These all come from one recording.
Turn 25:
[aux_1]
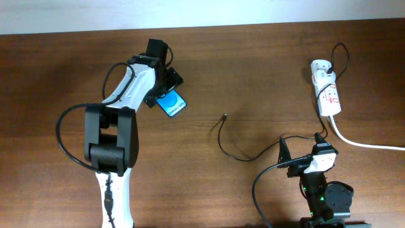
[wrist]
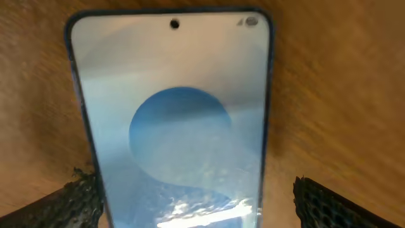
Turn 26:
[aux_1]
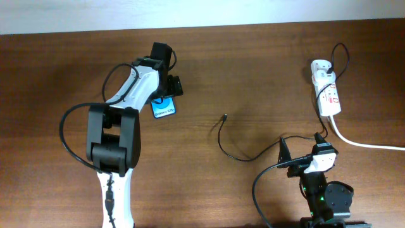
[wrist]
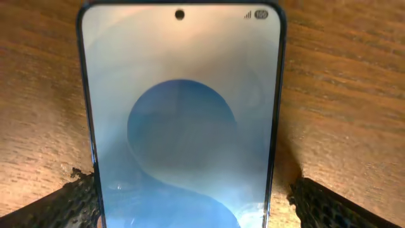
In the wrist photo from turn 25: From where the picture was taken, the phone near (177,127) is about 3.4 inches away.
